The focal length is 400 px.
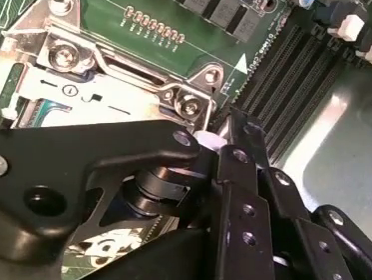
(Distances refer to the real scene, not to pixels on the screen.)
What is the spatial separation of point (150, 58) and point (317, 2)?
0.063m

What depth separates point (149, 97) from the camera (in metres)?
0.133

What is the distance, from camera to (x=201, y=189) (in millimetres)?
111

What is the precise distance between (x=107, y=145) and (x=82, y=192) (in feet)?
0.058

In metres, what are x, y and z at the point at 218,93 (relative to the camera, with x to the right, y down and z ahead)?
(0.013, -0.018, 0.150)

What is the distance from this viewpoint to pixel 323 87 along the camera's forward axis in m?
0.165

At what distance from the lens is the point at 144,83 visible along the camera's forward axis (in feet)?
0.429

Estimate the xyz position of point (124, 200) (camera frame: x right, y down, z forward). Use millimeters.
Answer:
(-16, 16, 105)

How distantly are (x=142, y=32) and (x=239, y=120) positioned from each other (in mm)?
45

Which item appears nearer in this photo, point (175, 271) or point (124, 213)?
point (175, 271)

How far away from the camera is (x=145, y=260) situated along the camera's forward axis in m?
0.074

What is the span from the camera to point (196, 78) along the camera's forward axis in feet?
0.464

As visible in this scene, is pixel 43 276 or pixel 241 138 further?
pixel 241 138

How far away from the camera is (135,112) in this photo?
0.134 m

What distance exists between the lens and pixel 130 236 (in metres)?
0.167

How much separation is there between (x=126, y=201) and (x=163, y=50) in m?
0.054

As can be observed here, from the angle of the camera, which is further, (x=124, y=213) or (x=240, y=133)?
(x=240, y=133)
